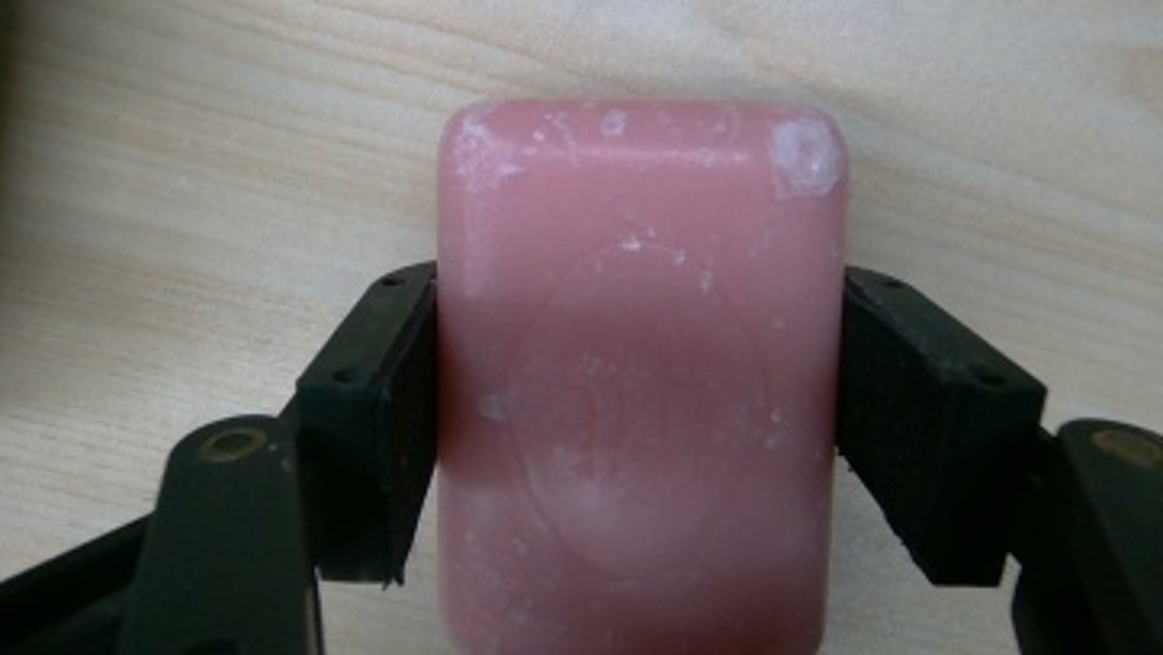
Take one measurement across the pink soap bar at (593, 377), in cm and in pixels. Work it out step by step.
Real size: about 4.6 cm
Edge pixels: (441, 377), (833, 377)
Apparent size = 833 - 441 = 392 px
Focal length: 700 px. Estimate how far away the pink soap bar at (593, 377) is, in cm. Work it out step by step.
Distance from the camera = focal length * real size / apparent size = 700 * 4.6 / 392 = 8.2 cm
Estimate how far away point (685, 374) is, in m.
0.079
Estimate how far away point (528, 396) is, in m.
0.080
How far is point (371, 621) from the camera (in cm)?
11.4
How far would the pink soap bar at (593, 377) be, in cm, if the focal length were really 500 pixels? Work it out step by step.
Distance from the camera = focal length * real size / apparent size = 500 * 4.6 / 392 = 5.9 cm
